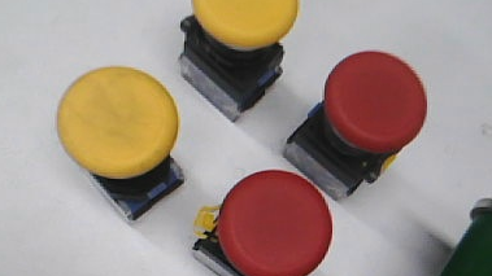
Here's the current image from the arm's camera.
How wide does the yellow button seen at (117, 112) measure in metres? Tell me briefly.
The yellow button seen at (117, 112) is approximately 0.038m in width.

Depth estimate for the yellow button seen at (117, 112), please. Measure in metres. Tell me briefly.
Looking through the camera, the yellow button seen at (117, 112) is about 0.207m away.

